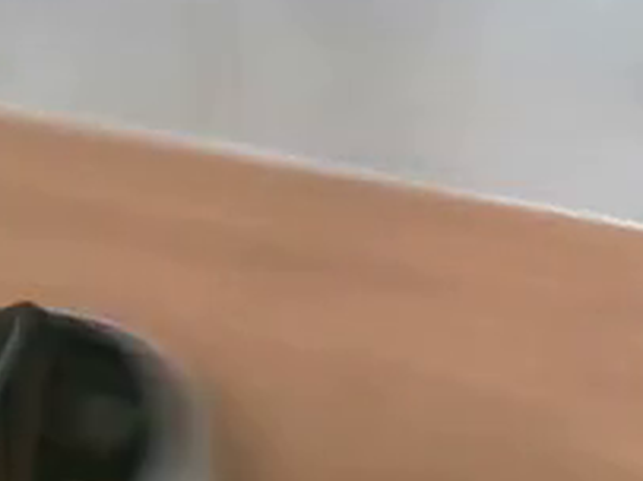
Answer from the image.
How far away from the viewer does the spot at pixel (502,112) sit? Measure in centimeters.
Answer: 74.0 cm
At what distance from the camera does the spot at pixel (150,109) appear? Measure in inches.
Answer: 32.9 in
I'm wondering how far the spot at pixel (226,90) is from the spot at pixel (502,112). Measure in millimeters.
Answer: 210 mm
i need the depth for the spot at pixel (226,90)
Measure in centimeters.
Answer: 80.3 cm
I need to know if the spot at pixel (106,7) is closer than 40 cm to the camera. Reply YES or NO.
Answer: NO
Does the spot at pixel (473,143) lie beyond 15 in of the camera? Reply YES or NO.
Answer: YES
